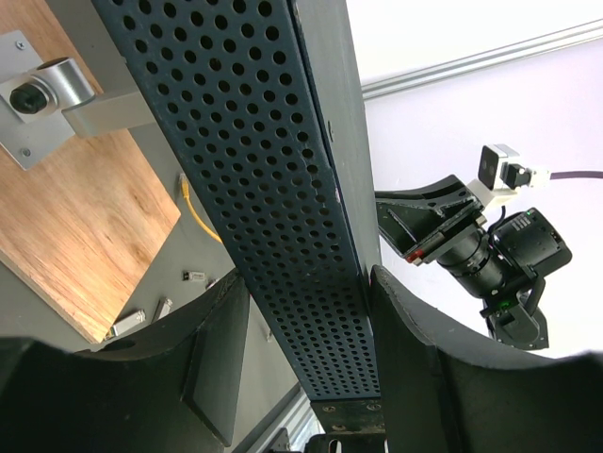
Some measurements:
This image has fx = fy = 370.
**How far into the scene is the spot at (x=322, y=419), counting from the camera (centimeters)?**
I'd estimate 20.2 cm.

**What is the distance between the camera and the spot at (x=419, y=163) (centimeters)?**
The camera is 92.3 cm from the spot at (x=419, y=163).

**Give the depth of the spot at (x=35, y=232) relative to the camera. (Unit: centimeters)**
Looks like 33.1 cm.

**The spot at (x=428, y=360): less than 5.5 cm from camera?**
no

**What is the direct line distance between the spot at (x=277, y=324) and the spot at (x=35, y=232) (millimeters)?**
299 mm or so.

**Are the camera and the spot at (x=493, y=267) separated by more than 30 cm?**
yes

